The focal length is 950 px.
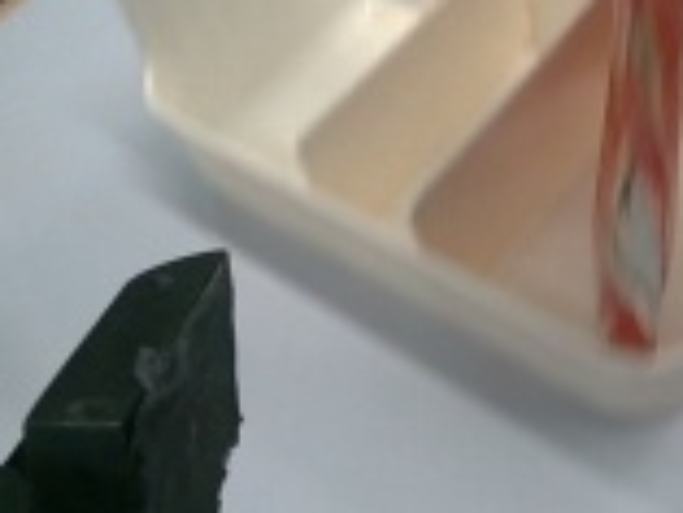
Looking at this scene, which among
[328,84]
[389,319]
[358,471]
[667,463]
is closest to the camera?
[667,463]

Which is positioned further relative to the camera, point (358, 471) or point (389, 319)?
point (389, 319)

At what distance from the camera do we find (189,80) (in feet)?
1.228

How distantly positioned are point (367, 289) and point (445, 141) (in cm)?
6.8

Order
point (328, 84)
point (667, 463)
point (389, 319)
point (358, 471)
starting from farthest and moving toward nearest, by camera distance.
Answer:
point (328, 84) > point (389, 319) > point (358, 471) > point (667, 463)

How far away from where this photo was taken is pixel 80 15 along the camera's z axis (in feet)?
1.569

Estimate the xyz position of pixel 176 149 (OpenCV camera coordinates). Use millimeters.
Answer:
(-69, -45, 405)

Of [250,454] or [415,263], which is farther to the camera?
[250,454]

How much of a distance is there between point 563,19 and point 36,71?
24.9cm

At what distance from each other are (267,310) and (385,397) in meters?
0.059

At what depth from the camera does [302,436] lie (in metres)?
0.315

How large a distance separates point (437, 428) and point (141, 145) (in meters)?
0.190

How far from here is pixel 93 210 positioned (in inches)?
15.63

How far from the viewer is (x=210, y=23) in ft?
1.226

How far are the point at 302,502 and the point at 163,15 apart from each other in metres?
0.184

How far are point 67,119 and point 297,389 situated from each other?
188 mm

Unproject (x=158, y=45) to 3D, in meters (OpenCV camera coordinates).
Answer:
(-0.067, -0.078, 0.358)

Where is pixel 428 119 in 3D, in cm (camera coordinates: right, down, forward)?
(3.3, -5.0, 34.8)

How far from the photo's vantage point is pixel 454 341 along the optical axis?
0.319m

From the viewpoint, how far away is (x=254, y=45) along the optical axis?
39.4 cm

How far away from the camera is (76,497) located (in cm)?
7.1

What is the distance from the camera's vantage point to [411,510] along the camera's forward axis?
290mm
